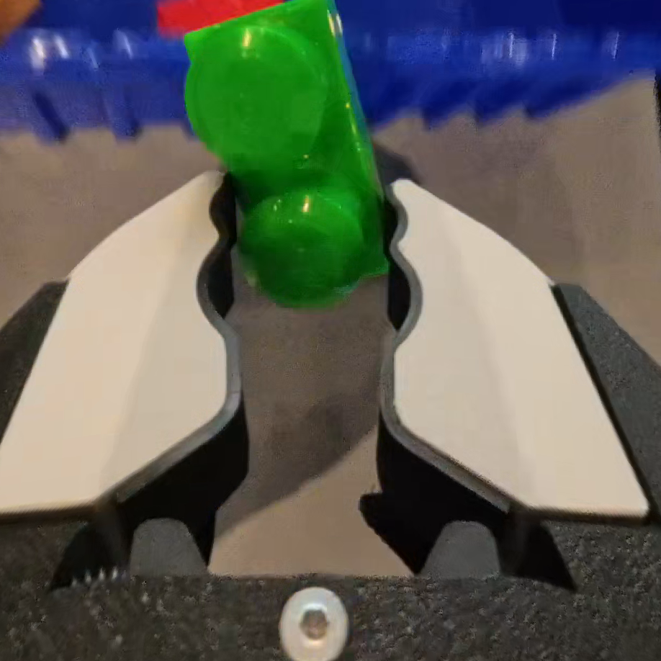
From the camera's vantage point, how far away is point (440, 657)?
2.07 inches

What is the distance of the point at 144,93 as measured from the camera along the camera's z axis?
20.8 centimetres

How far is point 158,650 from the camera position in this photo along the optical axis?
0.052 m

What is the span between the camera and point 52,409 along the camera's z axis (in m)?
0.074

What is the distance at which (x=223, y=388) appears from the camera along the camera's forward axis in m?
0.077

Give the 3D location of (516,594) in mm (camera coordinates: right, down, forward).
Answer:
(16, 22, 56)

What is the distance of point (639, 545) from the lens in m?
0.064

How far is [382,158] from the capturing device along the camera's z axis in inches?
11.59

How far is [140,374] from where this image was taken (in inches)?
3.09

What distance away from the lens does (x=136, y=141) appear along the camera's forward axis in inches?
10.26
